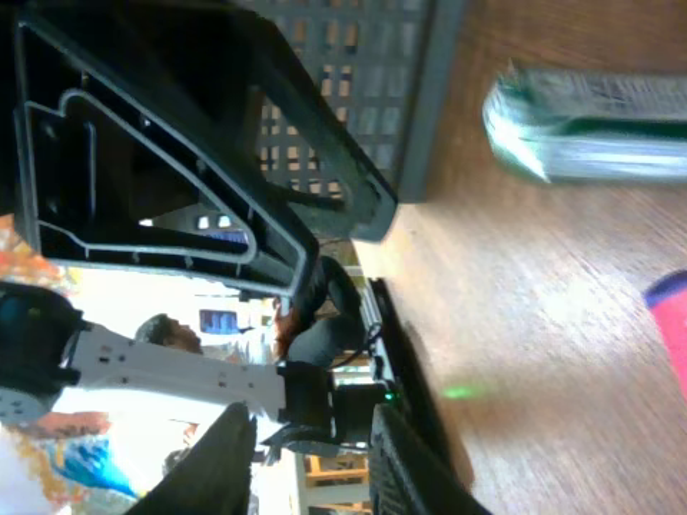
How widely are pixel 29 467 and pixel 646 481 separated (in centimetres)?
343.8

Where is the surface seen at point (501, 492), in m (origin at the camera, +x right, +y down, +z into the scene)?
(0.117, 0.176, 0.355)

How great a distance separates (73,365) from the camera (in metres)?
0.350

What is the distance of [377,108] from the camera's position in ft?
1.441

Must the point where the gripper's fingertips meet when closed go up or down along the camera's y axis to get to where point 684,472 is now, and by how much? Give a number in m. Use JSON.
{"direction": "down", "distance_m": 0.058}

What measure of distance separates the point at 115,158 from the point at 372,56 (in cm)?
34.2

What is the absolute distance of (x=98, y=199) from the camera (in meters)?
0.117

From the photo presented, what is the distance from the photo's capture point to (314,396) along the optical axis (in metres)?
0.473

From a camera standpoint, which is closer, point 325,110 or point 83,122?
point 83,122

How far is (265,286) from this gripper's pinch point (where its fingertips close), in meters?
0.034

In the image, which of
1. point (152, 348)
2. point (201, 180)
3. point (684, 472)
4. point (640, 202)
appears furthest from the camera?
point (152, 348)

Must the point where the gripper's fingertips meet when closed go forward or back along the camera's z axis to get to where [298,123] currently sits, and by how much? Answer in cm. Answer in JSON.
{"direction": "forward", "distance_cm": 4.0}

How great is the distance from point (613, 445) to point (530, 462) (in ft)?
0.271

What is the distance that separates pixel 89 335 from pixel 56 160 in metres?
0.306

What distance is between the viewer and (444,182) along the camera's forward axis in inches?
17.95

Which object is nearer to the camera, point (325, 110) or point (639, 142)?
point (325, 110)

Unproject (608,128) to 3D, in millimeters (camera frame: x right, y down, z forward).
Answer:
(89, -44, 163)

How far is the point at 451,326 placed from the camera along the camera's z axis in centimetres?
44.1

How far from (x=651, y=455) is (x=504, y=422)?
131 millimetres

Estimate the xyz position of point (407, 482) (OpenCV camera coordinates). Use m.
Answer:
(0.008, 0.030, 0.063)

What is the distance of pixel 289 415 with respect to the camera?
0.446 metres

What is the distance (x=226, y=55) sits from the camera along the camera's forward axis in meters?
0.140

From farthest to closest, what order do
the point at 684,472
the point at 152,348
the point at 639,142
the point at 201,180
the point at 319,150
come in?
1. the point at 152,348
2. the point at 684,472
3. the point at 639,142
4. the point at 319,150
5. the point at 201,180

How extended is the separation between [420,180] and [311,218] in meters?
0.387

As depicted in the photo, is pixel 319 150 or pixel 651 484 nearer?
pixel 319 150

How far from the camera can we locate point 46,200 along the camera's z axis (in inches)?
4.50

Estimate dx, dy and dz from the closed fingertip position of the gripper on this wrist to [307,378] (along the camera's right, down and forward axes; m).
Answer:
(-0.031, 0.091, 0.386)
